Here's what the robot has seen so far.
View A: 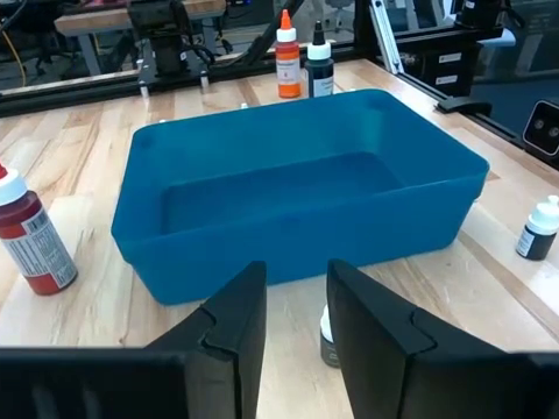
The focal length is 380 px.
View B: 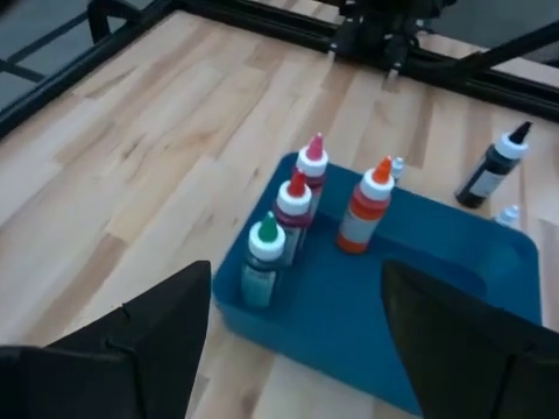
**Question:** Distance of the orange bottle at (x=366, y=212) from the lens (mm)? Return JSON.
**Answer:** {"value_mm": 348}

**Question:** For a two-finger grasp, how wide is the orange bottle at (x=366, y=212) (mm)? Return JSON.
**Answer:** {"value_mm": 33}

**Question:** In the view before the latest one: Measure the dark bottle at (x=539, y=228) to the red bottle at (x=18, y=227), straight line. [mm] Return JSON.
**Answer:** {"value_mm": 356}

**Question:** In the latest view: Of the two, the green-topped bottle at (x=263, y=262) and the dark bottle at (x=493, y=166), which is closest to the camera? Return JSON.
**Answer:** {"value": "green-topped bottle"}

